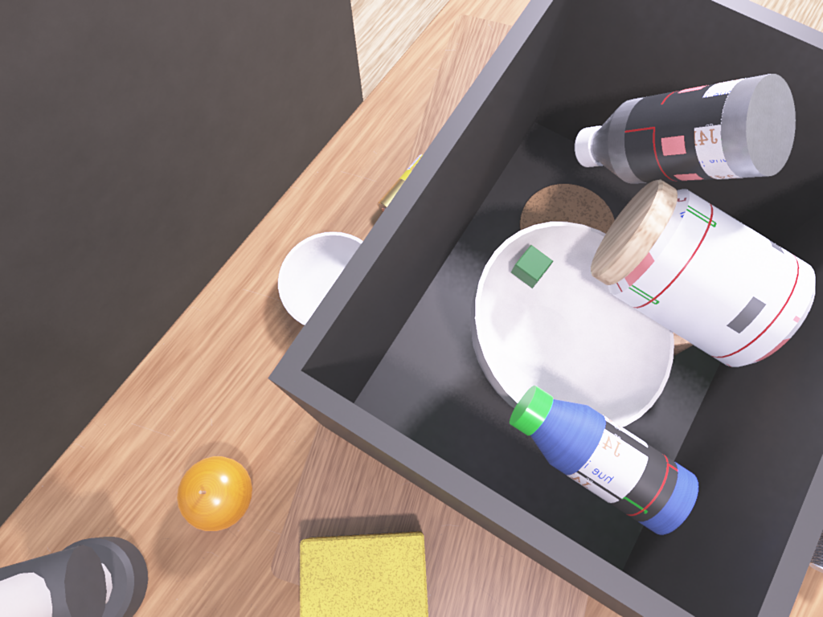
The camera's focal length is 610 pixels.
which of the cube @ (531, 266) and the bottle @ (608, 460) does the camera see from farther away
The cube

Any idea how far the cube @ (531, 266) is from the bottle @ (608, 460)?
Approx. 157 millimeters

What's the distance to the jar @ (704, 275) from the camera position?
Approx. 391 millimeters

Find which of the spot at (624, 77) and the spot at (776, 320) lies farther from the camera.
The spot at (624, 77)

